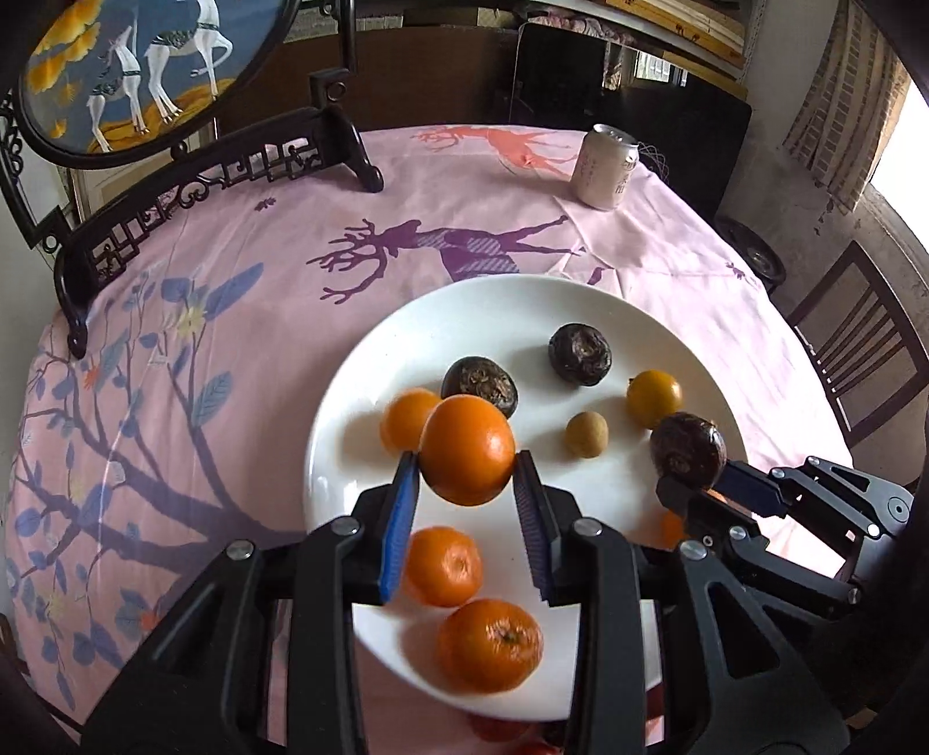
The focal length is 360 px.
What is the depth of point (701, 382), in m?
0.204
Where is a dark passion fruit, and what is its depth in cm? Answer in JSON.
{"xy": [579, 349], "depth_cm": 21.0}
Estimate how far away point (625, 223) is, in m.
0.342
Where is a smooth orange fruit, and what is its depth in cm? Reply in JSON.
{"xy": [465, 444], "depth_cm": 11.0}
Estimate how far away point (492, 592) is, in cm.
15.3
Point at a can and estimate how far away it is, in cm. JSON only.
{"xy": [608, 158], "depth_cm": 30.5}
